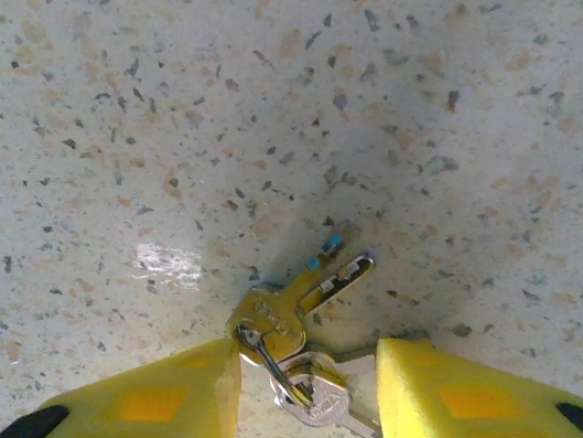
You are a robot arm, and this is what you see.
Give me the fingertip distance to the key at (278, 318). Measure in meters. 0.011 meters
